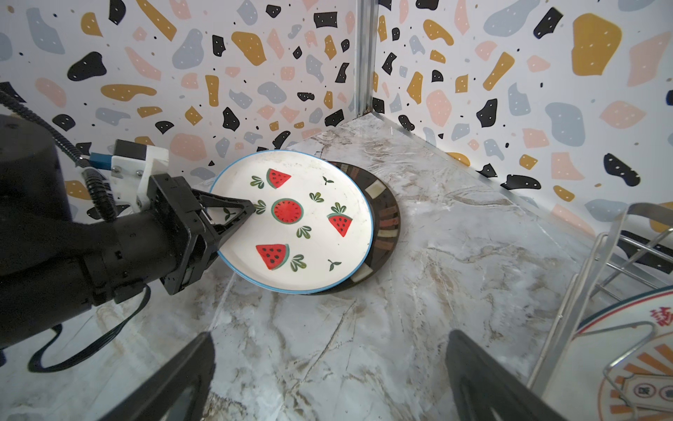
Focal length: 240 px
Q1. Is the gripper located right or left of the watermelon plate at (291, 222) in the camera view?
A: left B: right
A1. B

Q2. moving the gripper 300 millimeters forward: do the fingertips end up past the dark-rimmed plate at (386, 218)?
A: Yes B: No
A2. A

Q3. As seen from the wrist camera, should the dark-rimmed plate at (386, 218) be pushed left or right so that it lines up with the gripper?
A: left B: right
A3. A

